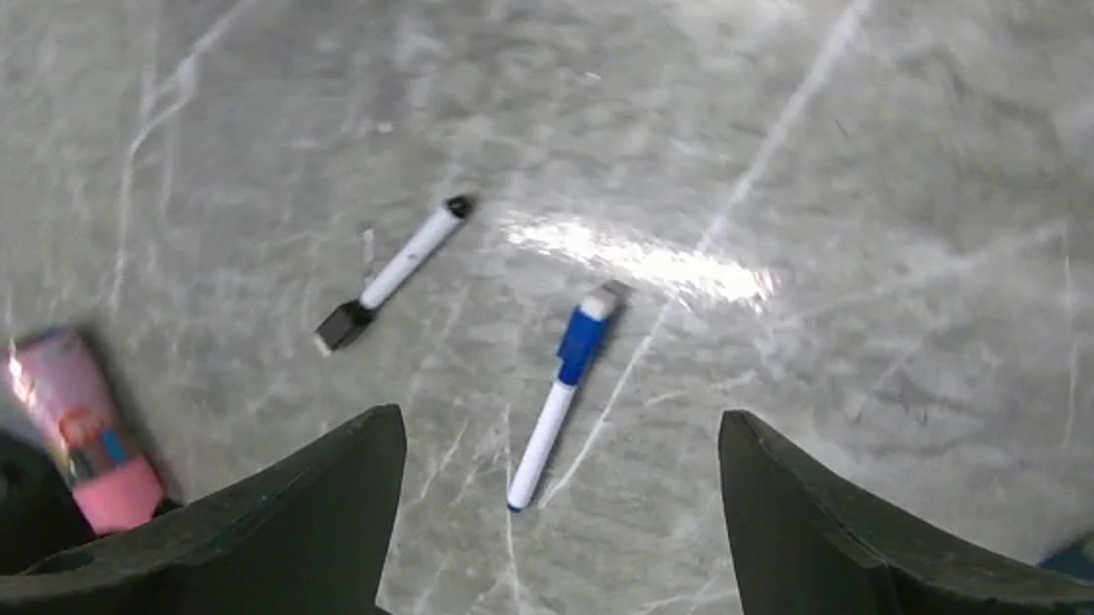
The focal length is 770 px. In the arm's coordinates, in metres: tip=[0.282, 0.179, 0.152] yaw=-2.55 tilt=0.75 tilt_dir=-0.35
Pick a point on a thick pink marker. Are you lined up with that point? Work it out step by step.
Thick pink marker: pixel (49, 369)
Going straight down, the gripper lands at: (765, 286)
Error right in the picture ~ -0.400 m
Error up in the picture ~ -0.088 m
Picture right, in the arm's axes = (cos(yaw), sin(yaw)) = (cos(-2.55), sin(-2.55)) = (-0.830, -0.558)
Picture up, in the arm's axes = (-sin(yaw), cos(yaw)) = (0.558, -0.830)
Move = error right * picture right + error up * picture up = -0.400 * (-0.830, -0.558) + (-0.088) * (0.558, -0.830) = (0.283, 0.296) m
Goal = tip + move = (0.282, 0.179) + (0.283, 0.296) = (0.565, 0.475) m
Distance to move = sqrt(0.283**2 + 0.296**2) = 0.410 m
Lined up (within 0.02 m)? 0.410 >= 0.02, so no
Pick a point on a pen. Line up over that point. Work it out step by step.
Pen: pixel (590, 324)
Going straight down, the gripper lands at: (765, 286)
Error right in the picture ~ -0.060 m
Error up in the picture ~ -0.020 m
Picture right, in the arm's axes = (cos(yaw), sin(yaw)) = (cos(-2.55), sin(-2.55)) = (-0.830, -0.558)
Picture up, in the arm's axes = (-sin(yaw), cos(yaw)) = (0.558, -0.830)
Move = error right * picture right + error up * picture up = -0.060 * (-0.830, -0.558) + (-0.020) * (0.558, -0.830) = (0.039, 0.050) m
Goal = tip + move = (0.282, 0.179) + (0.039, 0.050) = (0.321, 0.229) m
Distance to move = sqrt(0.039**2 + 0.050**2) = 0.063 m
Lined up before moving (within 0.02 m)? 0.063 >= 0.02, so no
